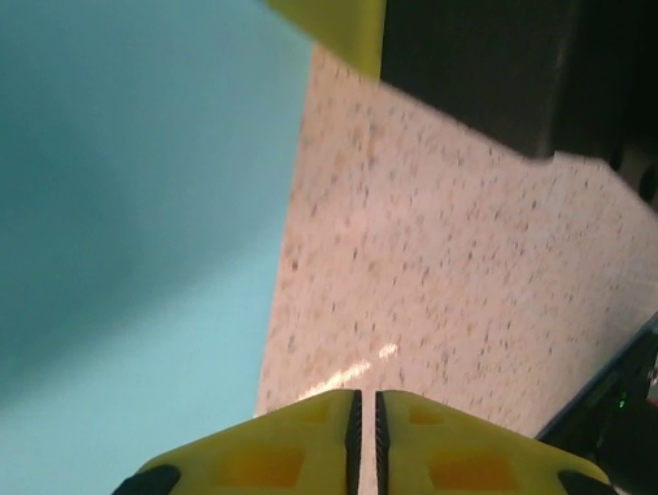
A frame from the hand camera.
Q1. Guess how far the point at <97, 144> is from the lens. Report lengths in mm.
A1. Approx. 98 mm

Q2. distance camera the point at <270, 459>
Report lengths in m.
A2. Approx. 0.072 m

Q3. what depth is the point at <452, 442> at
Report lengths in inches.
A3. Approx. 2.8 in

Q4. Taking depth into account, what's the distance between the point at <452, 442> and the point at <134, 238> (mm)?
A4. Approx. 75 mm

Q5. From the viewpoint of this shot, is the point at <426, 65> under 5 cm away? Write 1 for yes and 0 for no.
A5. 0

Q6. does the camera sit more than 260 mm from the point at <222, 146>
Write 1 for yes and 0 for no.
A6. 0

